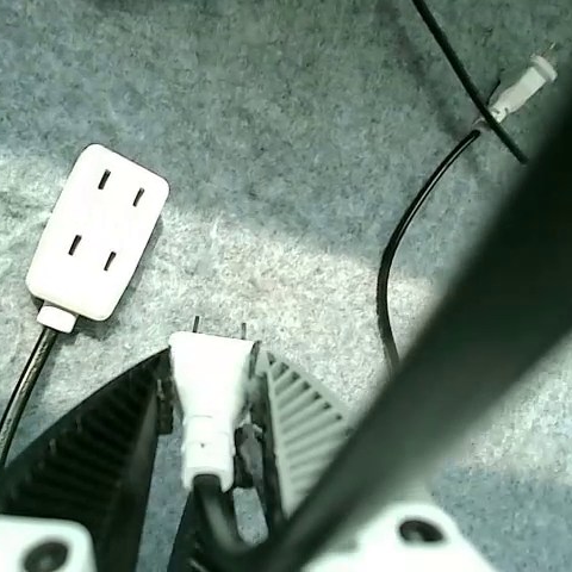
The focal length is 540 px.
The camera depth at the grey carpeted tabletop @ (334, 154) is 22.5 centimeters.
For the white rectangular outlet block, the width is 3.4 centimeters.
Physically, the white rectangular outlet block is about 5.7 centimeters in length.
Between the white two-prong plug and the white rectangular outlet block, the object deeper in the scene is the white rectangular outlet block.
